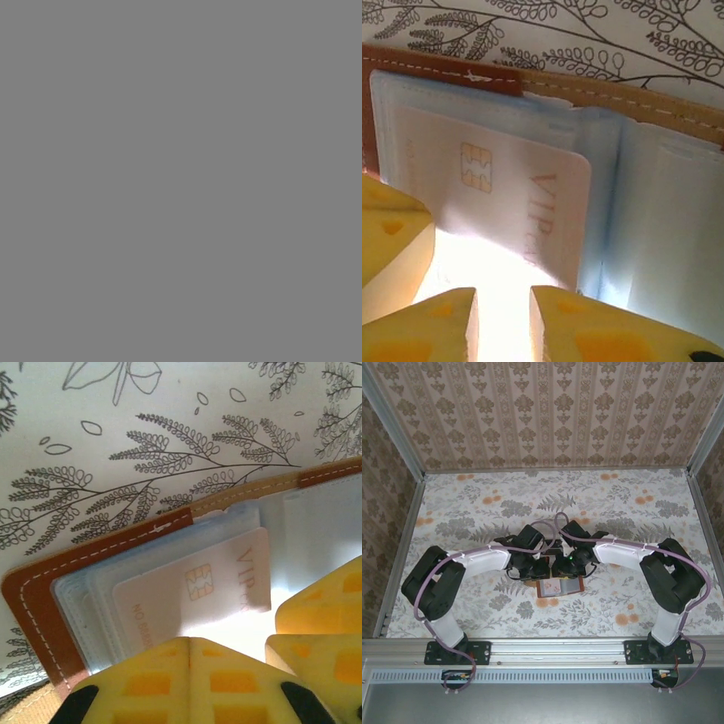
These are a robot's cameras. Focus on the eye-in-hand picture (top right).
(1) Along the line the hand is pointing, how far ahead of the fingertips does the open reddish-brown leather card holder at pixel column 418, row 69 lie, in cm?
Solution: 4.2 centimetres forward.
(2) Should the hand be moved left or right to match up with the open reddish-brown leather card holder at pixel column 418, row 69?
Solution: Confirmed: left.
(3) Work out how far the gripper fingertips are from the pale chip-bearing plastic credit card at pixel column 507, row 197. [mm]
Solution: It's 23 millimetres.
